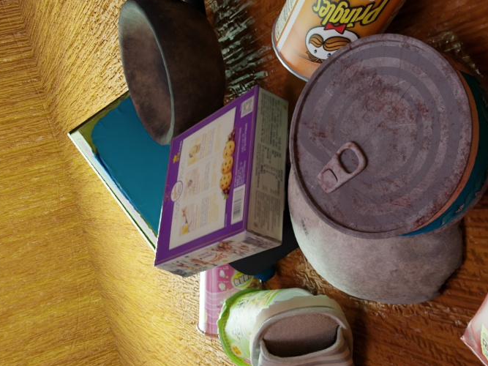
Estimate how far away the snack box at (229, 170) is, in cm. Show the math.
Endpoints: (239, 96), (227, 263)
Actual span ≈ 15.7 cm
Span in the image = sqrt((239 - 227)^2 + (263 - 96)^2) = 167 px
Focal length ≈ 670 px
Distance = focal length * actual span / span in the image = 670 * 15.7 / 167 = 63.0 cm
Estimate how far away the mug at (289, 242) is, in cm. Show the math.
Endpoints: (288, 168), (231, 266)
Actual span ≈ 11.4 cm
Span in the image = sqrt((288 - 231)^2 + (266 - 168)^2) = 113 px
Distance = focal length * actual span / span in the image = 670 * 11.4 / 113 = 67.6 cm
